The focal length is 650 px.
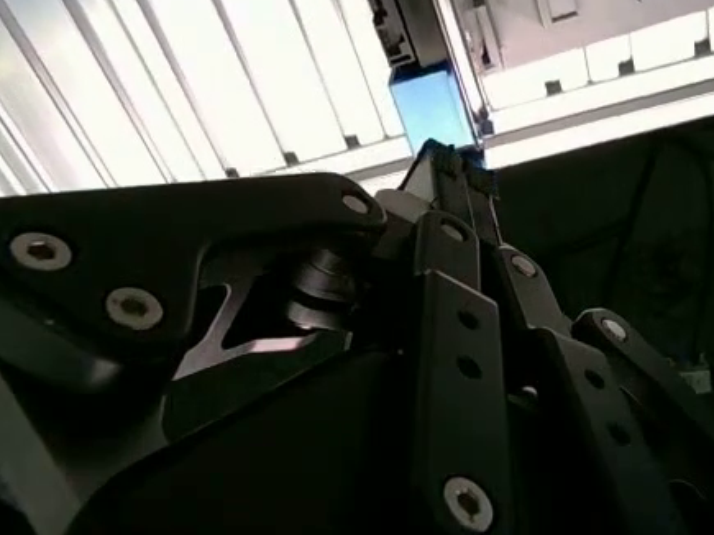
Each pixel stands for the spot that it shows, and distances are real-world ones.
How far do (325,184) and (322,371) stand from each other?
41 millimetres

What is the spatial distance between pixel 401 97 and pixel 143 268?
136mm

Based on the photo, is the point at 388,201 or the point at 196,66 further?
the point at 196,66

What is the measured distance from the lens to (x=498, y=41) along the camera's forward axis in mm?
318

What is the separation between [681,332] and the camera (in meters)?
1.465

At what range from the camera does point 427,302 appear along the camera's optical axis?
0.093 m

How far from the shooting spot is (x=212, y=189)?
0.099 metres

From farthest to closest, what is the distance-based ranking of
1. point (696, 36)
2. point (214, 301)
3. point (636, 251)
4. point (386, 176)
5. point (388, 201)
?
point (636, 251) → point (386, 176) → point (696, 36) → point (388, 201) → point (214, 301)

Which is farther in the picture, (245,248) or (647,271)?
(647,271)

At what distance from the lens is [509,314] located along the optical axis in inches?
4.42

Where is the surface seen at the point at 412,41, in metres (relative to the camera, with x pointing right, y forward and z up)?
(0.017, 0.192, 0.068)

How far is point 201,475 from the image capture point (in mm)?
65

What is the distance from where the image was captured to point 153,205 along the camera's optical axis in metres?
0.090

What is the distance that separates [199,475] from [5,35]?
387 millimetres

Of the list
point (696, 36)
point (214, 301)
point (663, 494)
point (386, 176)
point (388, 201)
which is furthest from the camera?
point (386, 176)

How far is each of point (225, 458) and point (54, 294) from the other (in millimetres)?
25

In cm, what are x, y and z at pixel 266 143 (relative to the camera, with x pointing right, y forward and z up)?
(-5.4, 39.2, 7.5)

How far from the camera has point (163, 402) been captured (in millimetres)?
79

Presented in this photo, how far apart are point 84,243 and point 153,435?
2.4cm

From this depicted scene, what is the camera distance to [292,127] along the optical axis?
38.4cm

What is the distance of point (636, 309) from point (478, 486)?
1511 mm

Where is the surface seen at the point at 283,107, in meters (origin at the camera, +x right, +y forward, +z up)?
(-0.043, 0.377, 0.093)
